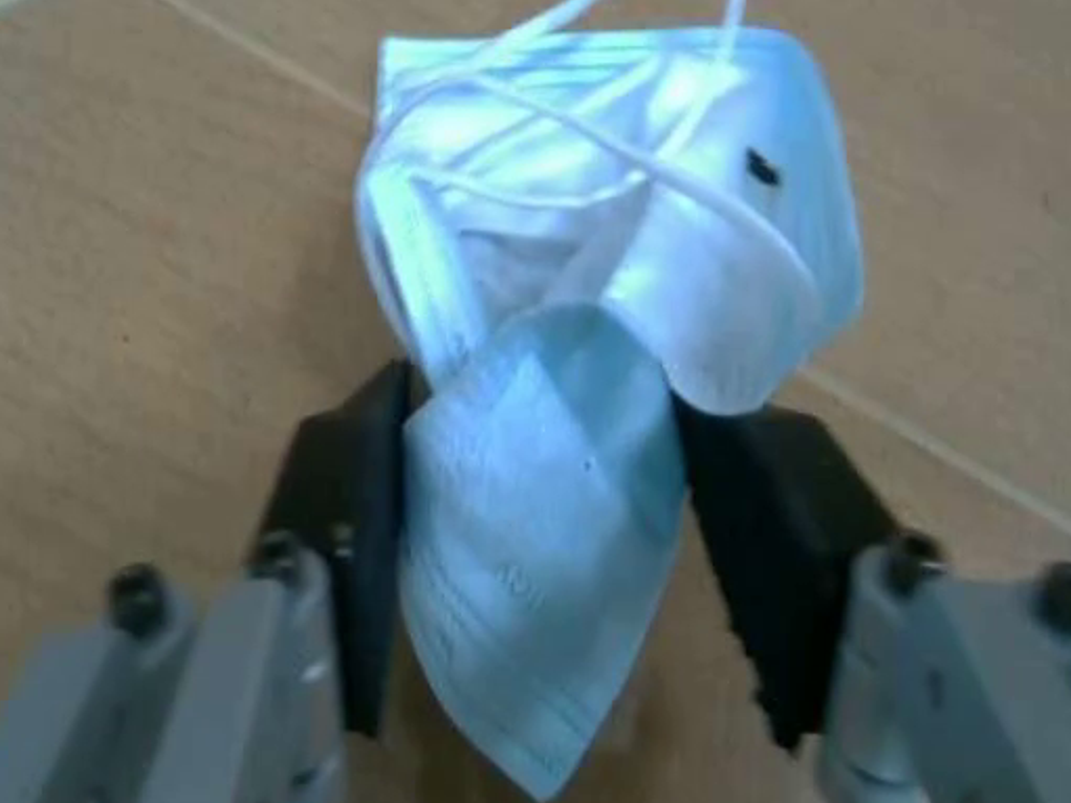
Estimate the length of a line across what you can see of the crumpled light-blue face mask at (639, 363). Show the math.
Real span ≈ 7.7 cm
Endpoints: (425, 387), (827, 343)
Span in pixels = sqrt((827 - 425)^2 + (387 - 343)^2) = 404 px
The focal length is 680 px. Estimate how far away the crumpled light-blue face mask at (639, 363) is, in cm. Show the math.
Depth = focal length * real span / span in pixels = 680 * 7.7 / 404 = 13.0 cm
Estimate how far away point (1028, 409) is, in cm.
14.6
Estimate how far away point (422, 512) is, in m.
0.116
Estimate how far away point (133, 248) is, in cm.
17.4
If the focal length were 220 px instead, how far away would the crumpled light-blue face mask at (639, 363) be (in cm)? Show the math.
Depth = focal length * real span / span in pixels = 220 * 7.7 / 404 = 4.2 cm
